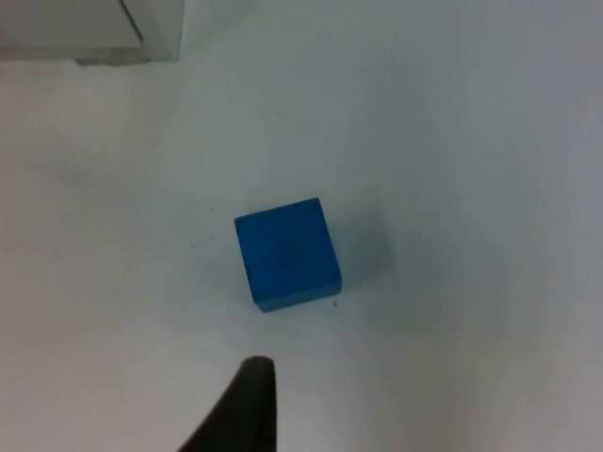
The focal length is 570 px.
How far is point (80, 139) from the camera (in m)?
0.39
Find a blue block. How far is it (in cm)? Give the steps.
Pixel: (286, 252)
Edge pixels: (244, 266), (332, 244)
Apparent size = √((332 − 244)² + (266 − 244)²) = 91 px
Real size ≈ 4.9 cm
Depth = focal length × real size ÷ apparent size = 570 × 4.9 ÷ 91 = 30.7 cm
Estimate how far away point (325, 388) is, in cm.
33.5
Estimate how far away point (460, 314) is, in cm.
34.2
